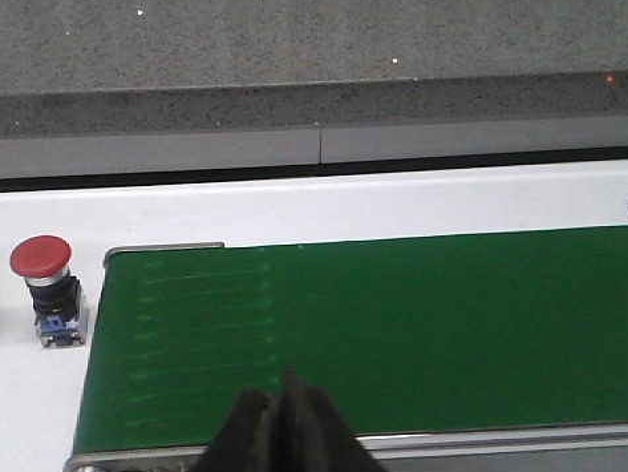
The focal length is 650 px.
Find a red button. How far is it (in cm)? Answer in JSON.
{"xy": [40, 257], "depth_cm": 42.2}
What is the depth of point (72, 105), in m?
0.54
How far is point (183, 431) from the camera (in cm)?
33.4
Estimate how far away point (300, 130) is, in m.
0.57
